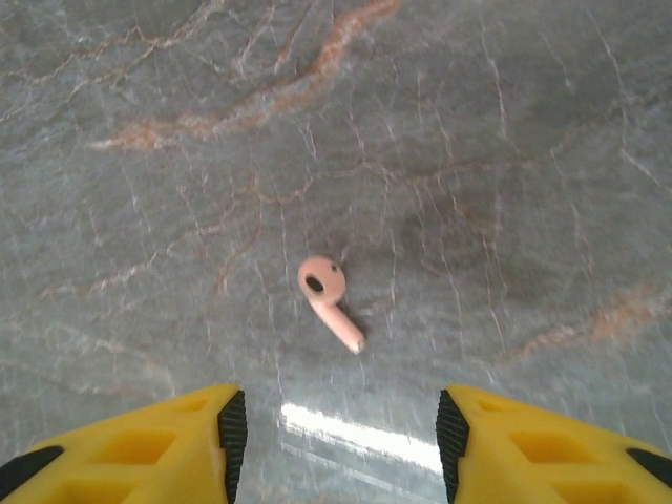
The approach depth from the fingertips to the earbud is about 36 millimeters.
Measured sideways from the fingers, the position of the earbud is 6 millimeters to the left.
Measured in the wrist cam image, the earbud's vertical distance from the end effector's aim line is 12 millimeters up.
